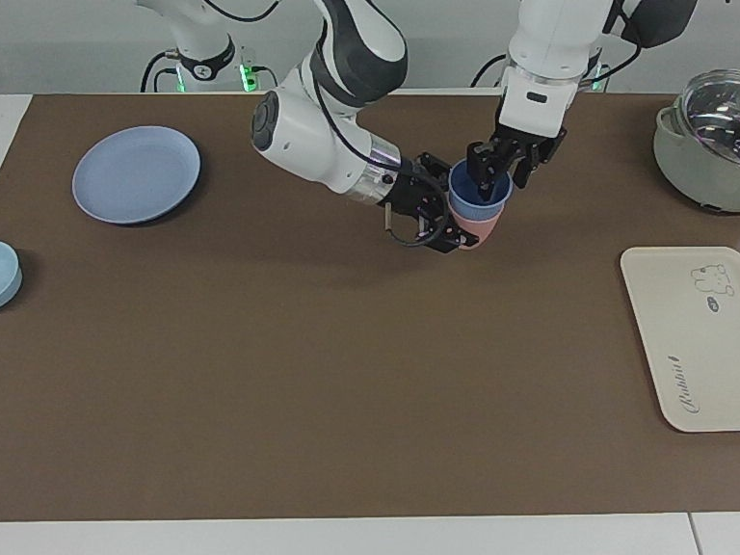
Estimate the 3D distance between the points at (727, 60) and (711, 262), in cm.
134.0
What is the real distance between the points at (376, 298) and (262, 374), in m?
0.212
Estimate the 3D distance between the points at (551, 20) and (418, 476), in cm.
61.1
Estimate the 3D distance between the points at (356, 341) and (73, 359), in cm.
43.1
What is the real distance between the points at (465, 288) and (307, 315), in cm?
26.3
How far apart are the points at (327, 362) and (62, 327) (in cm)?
42.3
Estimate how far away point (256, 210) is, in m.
1.066
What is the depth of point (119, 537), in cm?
76.4
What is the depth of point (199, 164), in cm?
110.2
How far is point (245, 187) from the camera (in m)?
1.101
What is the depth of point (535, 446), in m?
0.840
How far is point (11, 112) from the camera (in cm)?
119.2
